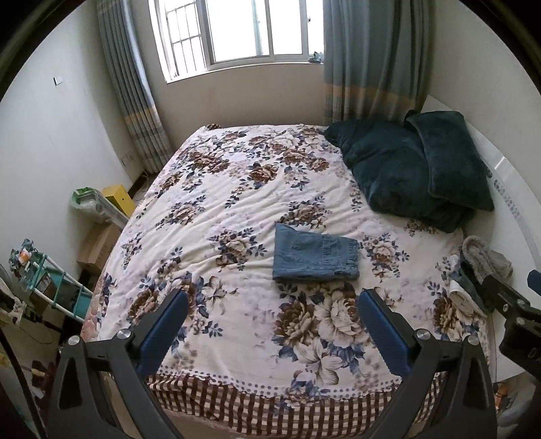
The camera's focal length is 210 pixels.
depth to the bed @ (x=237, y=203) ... 37.6 in.
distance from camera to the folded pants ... 28.7 in.
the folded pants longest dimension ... 12.4 in.
